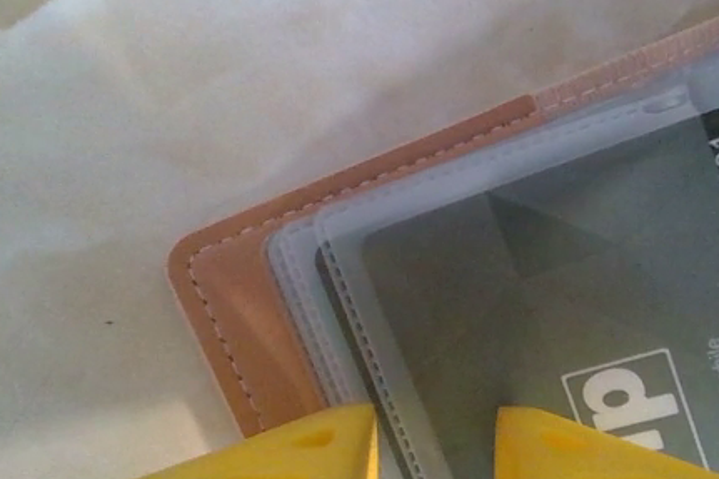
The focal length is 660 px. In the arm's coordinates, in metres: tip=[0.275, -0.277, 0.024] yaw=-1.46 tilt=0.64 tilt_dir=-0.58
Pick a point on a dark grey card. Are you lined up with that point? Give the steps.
Dark grey card: pixel (578, 277)
Where the gripper would land if it went straight down: (436, 438)
Offset right in the picture ≈ 0.015 m
Offset up in the picture ≈ 0.024 m
Picture right, in the arm's axes = (cos(yaw), sin(yaw)) = (cos(-1.46), sin(-1.46)) = (0.111, -0.994)
Picture up, in the arm's axes = (-sin(yaw), cos(yaw)) = (0.994, 0.111)
Move = offset right · picture right + offset up · picture up = 0.015 · (0.111, -0.994) + 0.024 · (0.994, 0.111) = (0.026, -0.012) m
Target = tip + move = (0.275, -0.277) + (0.026, -0.012) = (0.301, -0.289) m
Length of the move = √(0.026² + (-0.012)²) = 0.029 m
Lined up (within 0.02 m)? 0.029 ≥ 0.02, so no
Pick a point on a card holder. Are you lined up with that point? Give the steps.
Card holder: pixel (219, 294)
Where the gripper would land if it went straight down: (436, 438)
Offset right in the picture ≈ -0.029 m
Offset up in the picture ≈ 0.021 m
Picture right, in the arm's axes = (cos(yaw), sin(yaw)) = (cos(-1.46), sin(-1.46)) = (0.111, -0.994)
Picture up, in the arm's axes = (-sin(yaw), cos(yaw)) = (0.994, 0.111)
Move = offset right · picture right + offset up · picture up = -0.029 · (0.111, -0.994) + 0.021 · (0.994, 0.111) = (0.018, 0.031) m
Target = tip + move = (0.275, -0.277) + (0.018, 0.031) = (0.293, -0.246) m
Length of the move = √(0.018² + 0.031²) = 0.036 m
Lined up (within 0.02 m)? 0.036 ≥ 0.02, so no
